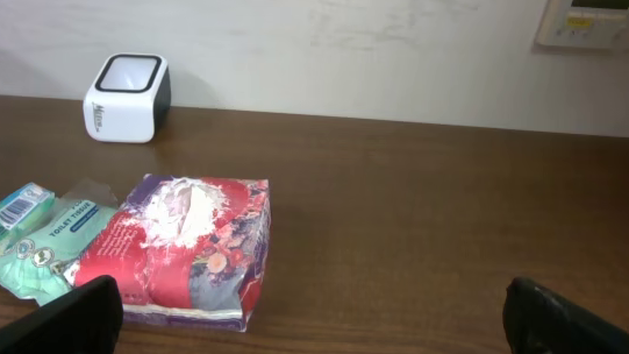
The teal packet at pixel x=27, y=270, left or right of the fingertips, and how much?
left by 195 mm

How far in front of the tool tip does the teal packet at pixel x=27, y=270 sit along the gripper's axis, ignoring sideways offset?
about 130 mm

